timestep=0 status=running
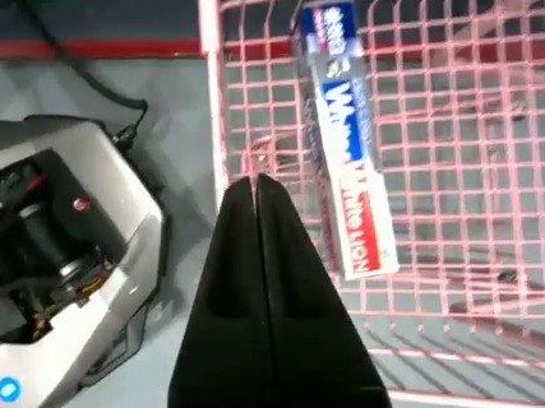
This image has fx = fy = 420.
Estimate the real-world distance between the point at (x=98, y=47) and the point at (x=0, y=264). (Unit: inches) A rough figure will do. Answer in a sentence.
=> In the real scene, the point at (x=98, y=47) and the point at (x=0, y=264) are separated by 22 inches, point to point.
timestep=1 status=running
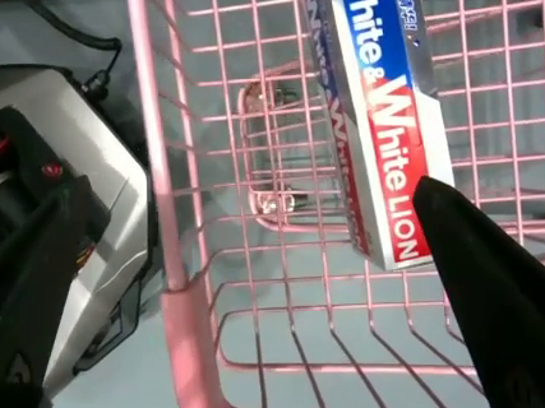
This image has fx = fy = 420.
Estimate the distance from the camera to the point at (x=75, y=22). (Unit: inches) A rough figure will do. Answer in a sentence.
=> Looking through the camera, the point at (x=75, y=22) is about 34 inches away.
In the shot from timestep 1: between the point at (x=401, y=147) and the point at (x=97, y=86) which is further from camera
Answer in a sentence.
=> Between the point at (x=401, y=147) and the point at (x=97, y=86), the object deeper in the scene is the point at (x=97, y=86).
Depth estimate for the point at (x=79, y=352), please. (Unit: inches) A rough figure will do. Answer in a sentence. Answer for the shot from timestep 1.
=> Measured from the camera, the point at (x=79, y=352) is 28 inches away.
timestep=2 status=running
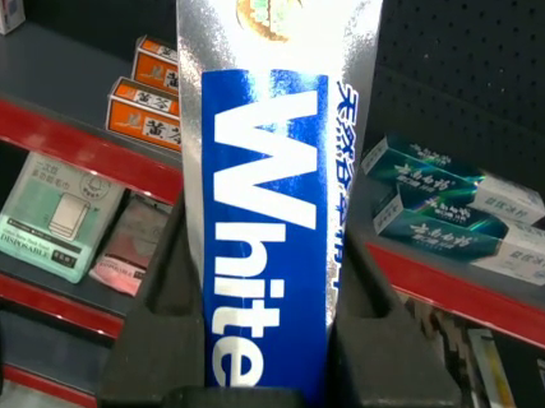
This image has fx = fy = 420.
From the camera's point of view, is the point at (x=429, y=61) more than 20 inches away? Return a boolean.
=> true
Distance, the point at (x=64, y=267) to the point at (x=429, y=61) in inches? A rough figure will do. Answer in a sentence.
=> The Euclidean distance from the point at (x=64, y=267) to the point at (x=429, y=61) measures 26 inches.
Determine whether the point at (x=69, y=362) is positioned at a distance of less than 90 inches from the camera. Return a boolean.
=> true
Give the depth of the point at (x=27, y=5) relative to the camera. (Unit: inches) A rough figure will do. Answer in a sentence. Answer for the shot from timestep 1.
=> Measured from the camera, the point at (x=27, y=5) is 30 inches away.
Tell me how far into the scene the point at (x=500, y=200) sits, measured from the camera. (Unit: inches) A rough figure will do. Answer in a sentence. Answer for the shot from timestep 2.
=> The point at (x=500, y=200) appears at a camera distance of 21 inches.
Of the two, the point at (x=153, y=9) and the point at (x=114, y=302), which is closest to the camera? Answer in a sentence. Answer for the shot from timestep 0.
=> For the point at (x=153, y=9) versus the point at (x=114, y=302), closer to the camera is the point at (x=114, y=302).
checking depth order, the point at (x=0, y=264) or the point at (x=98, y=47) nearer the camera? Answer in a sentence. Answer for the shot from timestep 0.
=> Between the point at (x=98, y=47) and the point at (x=0, y=264), the nearer to the camera turns out to be the point at (x=0, y=264).
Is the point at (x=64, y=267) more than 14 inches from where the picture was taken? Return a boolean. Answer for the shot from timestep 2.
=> true
